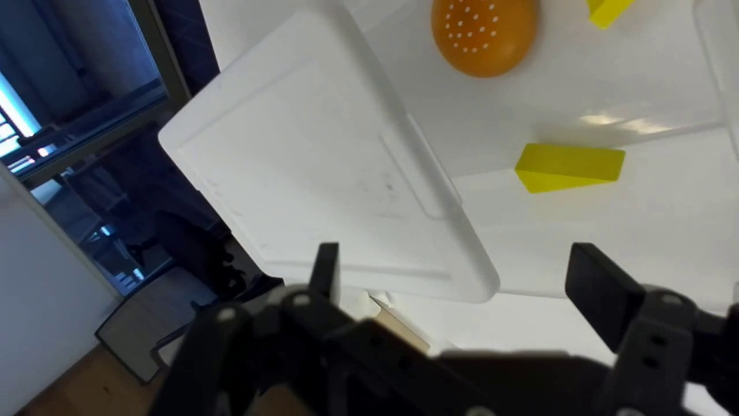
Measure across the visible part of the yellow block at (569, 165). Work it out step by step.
Actual size ~ 3.2 cm
Edges: (568, 189), (571, 146)
Size in the image = sqrt((571 - 568)**2 + (189 - 146)**2) = 43 px
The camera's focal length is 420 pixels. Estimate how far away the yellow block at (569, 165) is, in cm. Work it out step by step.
Distance from the camera = focal length * actual size / size in the image = 420 * 3.2 / 43 = 31.3 cm
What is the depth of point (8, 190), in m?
1.717
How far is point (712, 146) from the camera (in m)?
0.251
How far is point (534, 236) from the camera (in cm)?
38.1
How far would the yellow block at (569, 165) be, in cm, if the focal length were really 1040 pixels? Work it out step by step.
Distance from the camera = focal length * actual size / size in the image = 1040 * 3.2 / 43 = 77.4 cm
